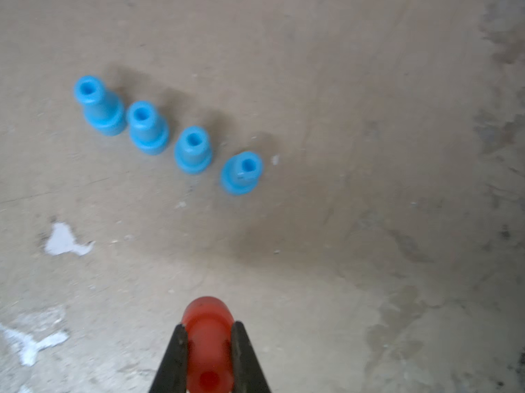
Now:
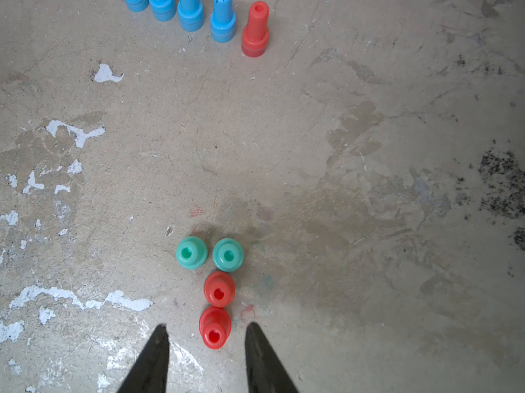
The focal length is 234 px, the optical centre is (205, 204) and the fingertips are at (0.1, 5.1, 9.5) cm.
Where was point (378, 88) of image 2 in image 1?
[421, 268]
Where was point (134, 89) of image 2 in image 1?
[110, 267]
